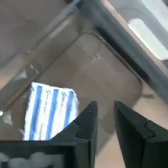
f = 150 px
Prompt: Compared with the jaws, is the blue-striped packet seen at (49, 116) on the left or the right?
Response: left

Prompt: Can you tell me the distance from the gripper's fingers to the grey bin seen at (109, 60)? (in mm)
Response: 104 millimeters

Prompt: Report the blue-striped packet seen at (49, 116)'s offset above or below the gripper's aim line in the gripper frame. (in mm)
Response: 39 millimeters down

